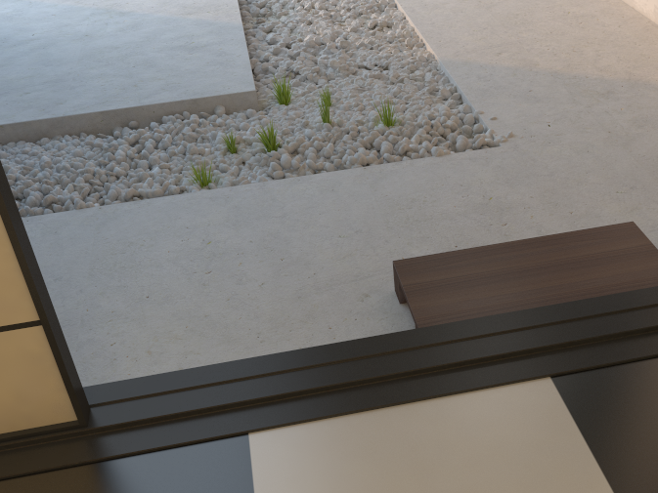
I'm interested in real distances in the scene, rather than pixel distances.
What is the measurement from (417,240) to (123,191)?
112cm

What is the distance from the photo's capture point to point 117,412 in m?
1.88

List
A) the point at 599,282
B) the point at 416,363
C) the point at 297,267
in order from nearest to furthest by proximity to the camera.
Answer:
the point at 416,363
the point at 599,282
the point at 297,267

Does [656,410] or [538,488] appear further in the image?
[656,410]

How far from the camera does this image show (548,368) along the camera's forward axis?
1.86 m

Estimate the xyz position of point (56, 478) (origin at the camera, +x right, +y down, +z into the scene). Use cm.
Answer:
(-55, 47, 176)

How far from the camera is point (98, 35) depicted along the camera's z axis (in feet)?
14.5

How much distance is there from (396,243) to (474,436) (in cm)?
99

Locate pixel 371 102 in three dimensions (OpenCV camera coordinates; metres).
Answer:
(0.18, -0.59, 3.59)

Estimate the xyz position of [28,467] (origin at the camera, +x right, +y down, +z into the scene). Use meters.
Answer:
(-0.61, 0.45, 1.79)

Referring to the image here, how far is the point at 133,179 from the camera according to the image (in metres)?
3.21

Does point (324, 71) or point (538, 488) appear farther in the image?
point (324, 71)

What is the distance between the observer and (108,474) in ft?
5.74

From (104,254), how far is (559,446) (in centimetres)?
162

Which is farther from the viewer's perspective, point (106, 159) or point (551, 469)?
point (106, 159)

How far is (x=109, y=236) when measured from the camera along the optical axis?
2.84m

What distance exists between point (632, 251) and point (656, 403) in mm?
641

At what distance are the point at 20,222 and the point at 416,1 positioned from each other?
3.43m

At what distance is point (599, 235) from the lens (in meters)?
2.36

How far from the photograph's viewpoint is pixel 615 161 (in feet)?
9.62

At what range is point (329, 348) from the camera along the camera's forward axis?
2009 millimetres

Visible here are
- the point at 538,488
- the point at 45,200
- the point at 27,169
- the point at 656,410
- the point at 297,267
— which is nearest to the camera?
the point at 538,488

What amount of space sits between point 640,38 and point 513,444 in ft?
9.18
